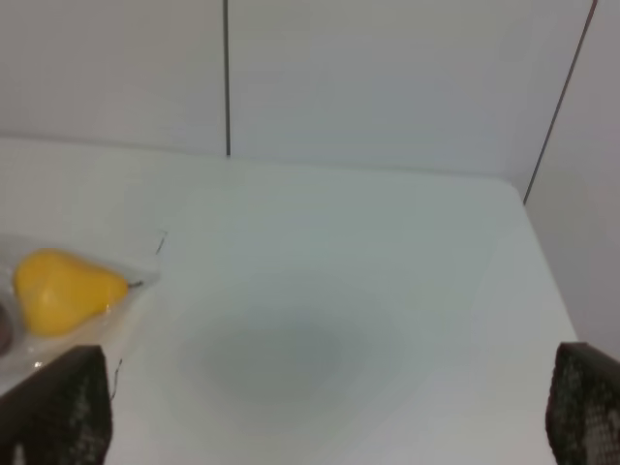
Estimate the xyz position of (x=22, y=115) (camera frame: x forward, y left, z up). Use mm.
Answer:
(801, 387, 164)

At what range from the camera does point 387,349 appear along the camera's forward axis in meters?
0.555

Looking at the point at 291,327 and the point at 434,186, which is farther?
the point at 434,186

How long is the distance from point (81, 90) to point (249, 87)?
0.223 metres

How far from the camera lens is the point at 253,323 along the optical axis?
57.1cm

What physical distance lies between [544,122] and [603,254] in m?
0.249

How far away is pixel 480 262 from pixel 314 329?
21.9 cm

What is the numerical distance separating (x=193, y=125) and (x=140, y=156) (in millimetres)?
83

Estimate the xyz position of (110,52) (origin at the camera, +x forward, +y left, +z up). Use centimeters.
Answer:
(74.4, 24.9, 23.2)

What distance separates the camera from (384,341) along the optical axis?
56.2 cm

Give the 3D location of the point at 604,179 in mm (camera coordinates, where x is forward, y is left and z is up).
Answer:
(811, -408, 78)

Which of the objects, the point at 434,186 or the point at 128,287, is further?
the point at 434,186

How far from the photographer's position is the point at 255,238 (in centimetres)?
67.2

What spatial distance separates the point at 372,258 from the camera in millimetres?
657

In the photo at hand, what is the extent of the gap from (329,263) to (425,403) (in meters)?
0.193

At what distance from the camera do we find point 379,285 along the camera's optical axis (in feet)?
2.042

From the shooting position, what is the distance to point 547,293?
2.065 feet

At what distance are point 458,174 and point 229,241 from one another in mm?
343

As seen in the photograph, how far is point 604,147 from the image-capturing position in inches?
30.84

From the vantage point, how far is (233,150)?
0.811 m
